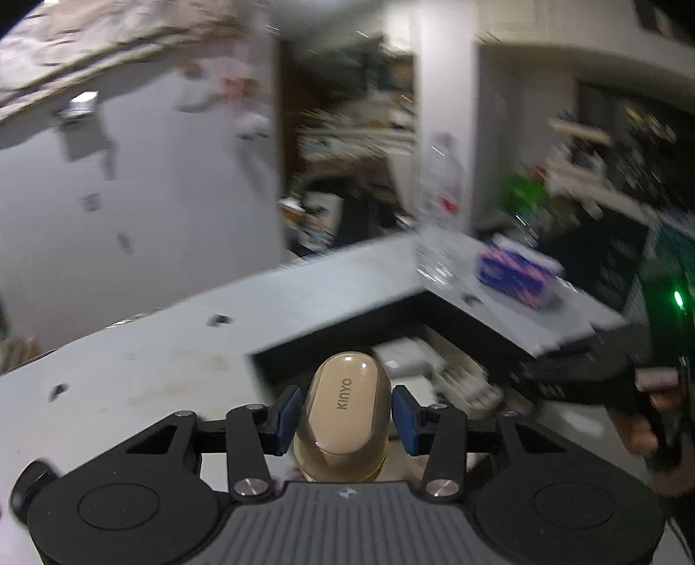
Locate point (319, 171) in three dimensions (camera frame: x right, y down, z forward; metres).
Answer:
(-0.100, -0.532, 1.103)

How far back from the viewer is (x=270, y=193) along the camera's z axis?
1087 mm

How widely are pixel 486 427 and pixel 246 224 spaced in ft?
3.717

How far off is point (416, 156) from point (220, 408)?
1922 millimetres

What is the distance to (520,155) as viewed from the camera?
164.5 cm

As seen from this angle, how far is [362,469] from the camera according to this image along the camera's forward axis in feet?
0.391

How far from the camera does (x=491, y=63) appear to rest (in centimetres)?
119.9

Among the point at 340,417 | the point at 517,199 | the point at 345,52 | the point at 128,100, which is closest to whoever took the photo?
the point at 340,417

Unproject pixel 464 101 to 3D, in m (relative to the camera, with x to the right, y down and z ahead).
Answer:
(0.615, -1.128, 1.339)

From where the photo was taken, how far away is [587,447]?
22.4 centimetres

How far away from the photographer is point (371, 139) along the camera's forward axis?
6.700 ft

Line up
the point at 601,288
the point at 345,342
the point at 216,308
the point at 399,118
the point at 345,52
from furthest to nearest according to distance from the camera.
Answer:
the point at 345,52
the point at 399,118
the point at 601,288
the point at 216,308
the point at 345,342

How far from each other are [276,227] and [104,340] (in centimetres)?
88.3

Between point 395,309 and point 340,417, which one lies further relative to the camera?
point 395,309

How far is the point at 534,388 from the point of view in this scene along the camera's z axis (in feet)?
0.665

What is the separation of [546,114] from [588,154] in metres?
0.543

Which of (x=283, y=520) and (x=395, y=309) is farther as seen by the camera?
(x=395, y=309)

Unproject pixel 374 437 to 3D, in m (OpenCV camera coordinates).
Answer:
(0.011, 0.048, 0.123)

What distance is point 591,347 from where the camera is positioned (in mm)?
192

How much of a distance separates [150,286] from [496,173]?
1.830m

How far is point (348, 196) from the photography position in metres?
1.210

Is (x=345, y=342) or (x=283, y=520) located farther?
(x=345, y=342)

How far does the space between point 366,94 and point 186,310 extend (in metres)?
2.879
